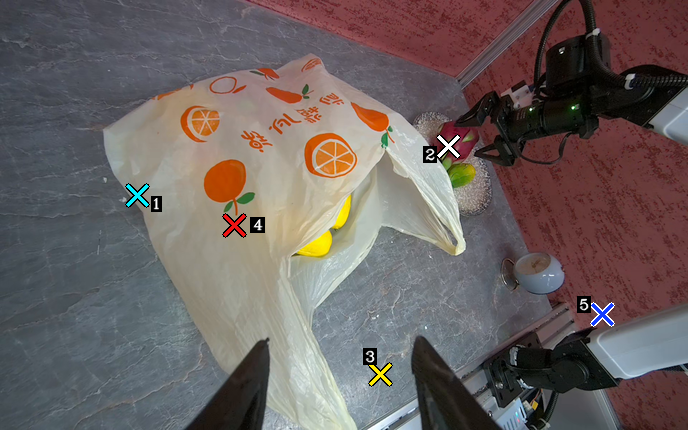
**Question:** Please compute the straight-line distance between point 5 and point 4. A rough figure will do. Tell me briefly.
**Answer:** The direct distance between point 5 and point 4 works out to 873mm.

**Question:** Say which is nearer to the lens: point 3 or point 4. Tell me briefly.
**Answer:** In the comparison between point 3 and point 4, the closer to the camera is point 4.

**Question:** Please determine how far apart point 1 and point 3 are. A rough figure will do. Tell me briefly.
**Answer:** A straight line from point 1 to point 3 would be 363mm long.

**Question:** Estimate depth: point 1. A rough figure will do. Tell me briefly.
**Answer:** Point 1 has a depth from the camera of 220mm.

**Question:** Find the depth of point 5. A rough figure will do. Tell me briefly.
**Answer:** Point 5 has a depth from the camera of 600mm.

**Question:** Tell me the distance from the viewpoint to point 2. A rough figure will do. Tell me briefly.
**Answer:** From where the picture was taken, point 2 is about 531mm away.

